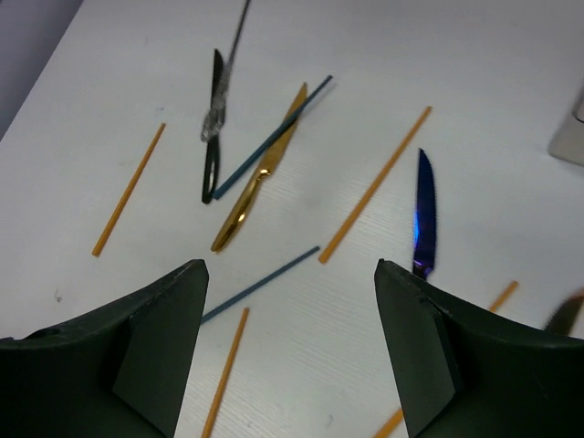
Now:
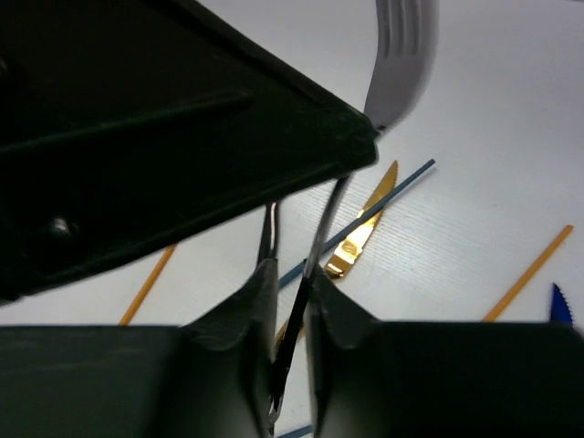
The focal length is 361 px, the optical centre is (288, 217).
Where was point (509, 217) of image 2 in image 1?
[388, 109]
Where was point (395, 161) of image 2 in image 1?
[304, 83]
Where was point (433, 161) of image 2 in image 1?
[331, 76]
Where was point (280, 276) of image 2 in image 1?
[222, 183]
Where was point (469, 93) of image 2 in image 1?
[357, 24]
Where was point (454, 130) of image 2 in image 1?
[347, 53]
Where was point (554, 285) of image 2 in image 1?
[420, 149]
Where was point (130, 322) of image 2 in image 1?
[102, 245]
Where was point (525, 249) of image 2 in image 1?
[400, 129]
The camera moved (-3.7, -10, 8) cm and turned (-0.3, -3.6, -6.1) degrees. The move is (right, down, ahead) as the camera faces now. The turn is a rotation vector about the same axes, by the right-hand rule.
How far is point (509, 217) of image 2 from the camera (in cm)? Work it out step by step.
Same point in image 1: (388, 109)
Lens distortion: small
Corrected for the turn = (388, 109) rotated by (0.3, 3.6, 6.1) degrees = (424, 117)
Disparity in y = 117 - 217 = -100 px
Pixels from centre = 117 - 217 = -100 px
Depth = (focal length × move down - pixels from centre × move ahead) / disparity = (361 × (-10) - (-100) × 8) / (-100) = (-3610 - (-800)) / (-100) = -2810 / (-100) = 28.1 cm
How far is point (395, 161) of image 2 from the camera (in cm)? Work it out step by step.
Same point in image 1: (304, 83)
Lens distortion: small
Corrected for the turn = (304, 83) rotated by (0.3, 3.6, 6.1) degrees = (341, 84)
Disparity in y = 84 - 161 = -77 px
Pixels from centre = 84 - 217 = -133 px
Depth = (focal length × move down - pixels from centre × move ahead) / disparity = (361 × (-10) - (-133) × 8) / (-77) = (-3610 - (-1064)) / (-77) = -2546 / (-77) = 33.1 cm
